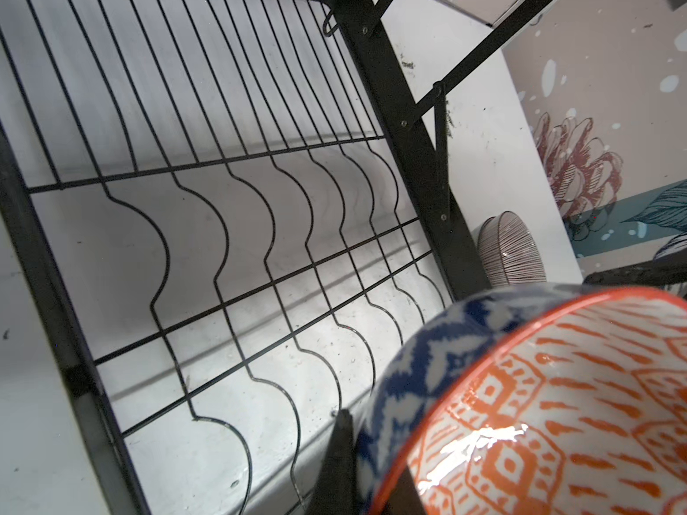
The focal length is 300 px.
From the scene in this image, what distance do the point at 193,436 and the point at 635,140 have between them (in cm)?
76.8

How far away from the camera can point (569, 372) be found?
4.22 inches

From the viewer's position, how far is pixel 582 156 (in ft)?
1.907

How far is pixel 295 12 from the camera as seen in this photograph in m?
0.300

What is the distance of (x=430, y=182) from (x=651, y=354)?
223 millimetres

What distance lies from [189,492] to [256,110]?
0.816 ft

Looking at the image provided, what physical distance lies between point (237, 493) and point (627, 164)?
0.752 m

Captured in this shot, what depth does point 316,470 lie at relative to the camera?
0.219 m

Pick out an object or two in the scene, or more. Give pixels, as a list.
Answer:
- mauve striped bowl (508, 250)

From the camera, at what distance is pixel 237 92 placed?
0.238 metres

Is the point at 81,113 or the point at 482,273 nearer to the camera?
the point at 81,113

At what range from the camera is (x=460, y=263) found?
29.1 centimetres

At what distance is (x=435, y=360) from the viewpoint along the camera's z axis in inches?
2.53

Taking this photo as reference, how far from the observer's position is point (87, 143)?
181 mm

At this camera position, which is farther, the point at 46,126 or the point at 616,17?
the point at 616,17

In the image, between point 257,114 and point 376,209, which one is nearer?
point 257,114

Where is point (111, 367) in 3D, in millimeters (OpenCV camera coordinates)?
(-130, 58, 178)

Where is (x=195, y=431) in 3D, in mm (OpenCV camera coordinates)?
(-90, 99, 190)
